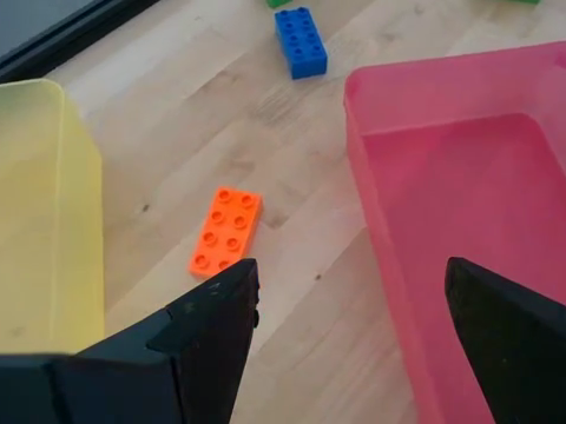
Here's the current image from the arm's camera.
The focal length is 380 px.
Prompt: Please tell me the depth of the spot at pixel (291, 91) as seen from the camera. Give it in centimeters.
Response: 33.1 centimeters.

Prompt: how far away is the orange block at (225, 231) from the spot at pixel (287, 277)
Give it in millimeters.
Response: 52 millimeters.

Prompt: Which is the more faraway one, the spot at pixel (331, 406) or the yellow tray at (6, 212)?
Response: The yellow tray at (6, 212).

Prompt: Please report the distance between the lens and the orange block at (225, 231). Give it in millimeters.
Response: 259 millimeters.

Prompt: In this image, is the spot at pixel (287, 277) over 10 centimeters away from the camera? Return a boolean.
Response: True

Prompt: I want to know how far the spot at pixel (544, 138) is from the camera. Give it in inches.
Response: 11.7 inches.

